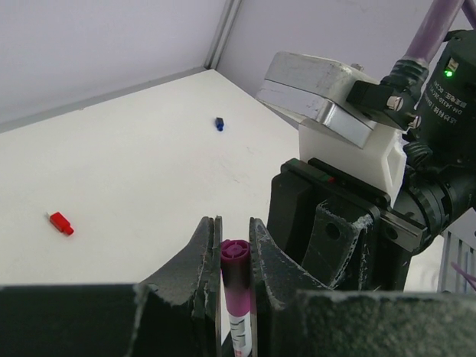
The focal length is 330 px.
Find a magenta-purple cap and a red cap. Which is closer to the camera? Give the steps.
Magenta-purple cap: at (236, 264), depth ≈ 12.2 cm
Red cap: at (59, 222), depth ≈ 41.6 cm
Depths: 12.2 < 41.6
Closer: magenta-purple cap
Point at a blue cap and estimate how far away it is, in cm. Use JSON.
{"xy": [219, 124], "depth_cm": 70.3}
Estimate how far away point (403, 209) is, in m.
0.174
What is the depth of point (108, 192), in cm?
48.6
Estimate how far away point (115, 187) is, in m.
0.496
